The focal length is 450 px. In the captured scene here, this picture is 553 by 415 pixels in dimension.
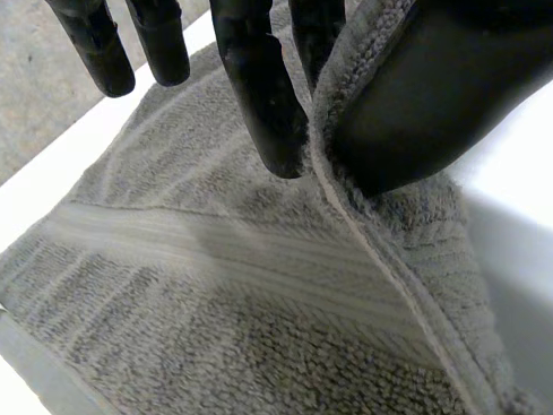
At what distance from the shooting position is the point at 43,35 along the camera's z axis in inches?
24.78

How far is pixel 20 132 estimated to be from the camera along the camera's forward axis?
65.4 centimetres

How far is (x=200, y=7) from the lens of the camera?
0.708 metres

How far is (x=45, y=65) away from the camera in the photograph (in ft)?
2.105

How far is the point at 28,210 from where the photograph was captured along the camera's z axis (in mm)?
548

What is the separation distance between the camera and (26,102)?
645 mm

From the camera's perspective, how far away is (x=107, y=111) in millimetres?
634

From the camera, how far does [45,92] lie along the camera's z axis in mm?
652

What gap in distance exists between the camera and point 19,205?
57.4 centimetres
